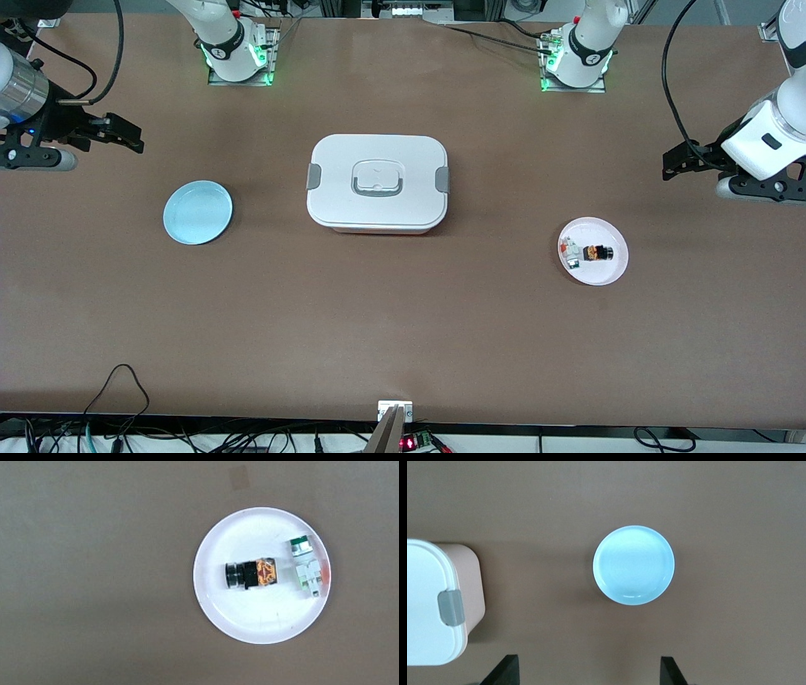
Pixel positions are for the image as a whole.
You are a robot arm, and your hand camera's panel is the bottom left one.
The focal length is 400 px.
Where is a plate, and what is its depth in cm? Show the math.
Pixel: (246, 618)
Opposite edges: (213, 526), (311, 624)
Size in pixels = sqrt((311 - 213)^2 + (624 - 526)^2) = 139 px
True size: about 18.7 cm
Depth = focal length * true size / size in pixels = 400 * 18.7 / 139 = 53.8 cm
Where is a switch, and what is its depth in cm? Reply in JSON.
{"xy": [306, 564], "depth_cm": 51.5}
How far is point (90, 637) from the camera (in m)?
0.57
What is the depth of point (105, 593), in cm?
56.0
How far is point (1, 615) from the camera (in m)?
0.57
